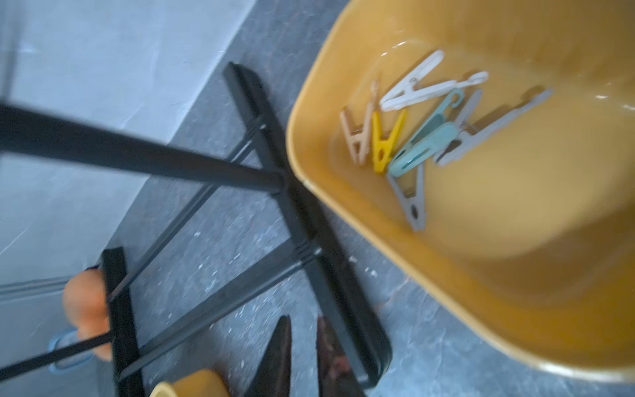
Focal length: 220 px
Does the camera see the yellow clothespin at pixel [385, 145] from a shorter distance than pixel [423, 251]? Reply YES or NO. NO
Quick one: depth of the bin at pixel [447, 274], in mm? Around 160 mm.
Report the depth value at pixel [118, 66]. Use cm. Close to 33.8 cm.
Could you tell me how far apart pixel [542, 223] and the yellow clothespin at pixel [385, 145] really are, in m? 0.122 m or so.
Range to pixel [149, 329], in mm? Estimated at 470 mm.
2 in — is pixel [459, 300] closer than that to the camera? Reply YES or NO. NO
